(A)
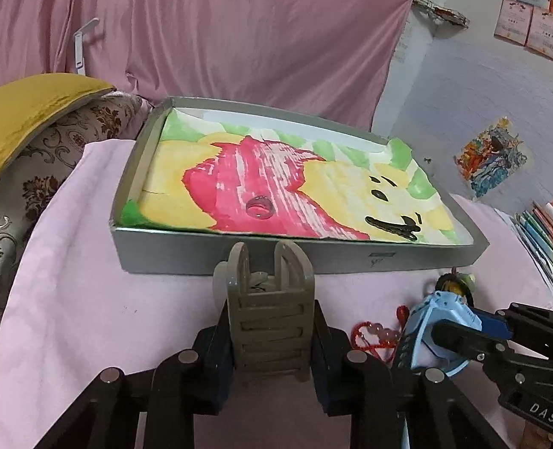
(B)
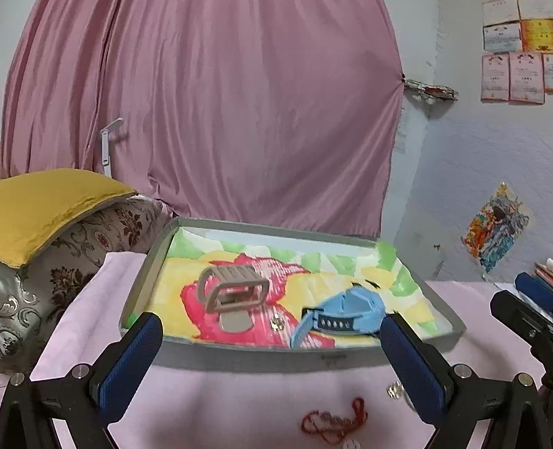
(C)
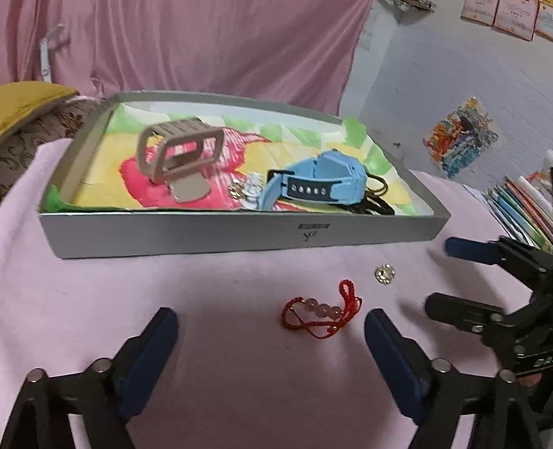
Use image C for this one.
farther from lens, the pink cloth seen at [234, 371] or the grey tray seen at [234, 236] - the grey tray
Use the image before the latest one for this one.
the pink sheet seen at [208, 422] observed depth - 13.6 centimetres
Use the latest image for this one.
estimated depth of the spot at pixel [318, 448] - 8.8 centimetres
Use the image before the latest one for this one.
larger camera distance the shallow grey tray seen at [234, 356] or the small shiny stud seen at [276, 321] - the small shiny stud
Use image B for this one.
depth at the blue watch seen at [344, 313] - 23.1 centimetres
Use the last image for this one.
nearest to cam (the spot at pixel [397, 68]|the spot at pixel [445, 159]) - the spot at pixel [445, 159]
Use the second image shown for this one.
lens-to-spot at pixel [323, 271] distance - 36.8 centimetres
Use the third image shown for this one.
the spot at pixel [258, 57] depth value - 107.2 centimetres
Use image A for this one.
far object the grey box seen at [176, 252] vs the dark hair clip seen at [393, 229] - the dark hair clip
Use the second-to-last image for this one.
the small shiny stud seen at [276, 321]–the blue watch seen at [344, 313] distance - 6.8 centimetres
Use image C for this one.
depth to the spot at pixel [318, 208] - 22.6 centimetres
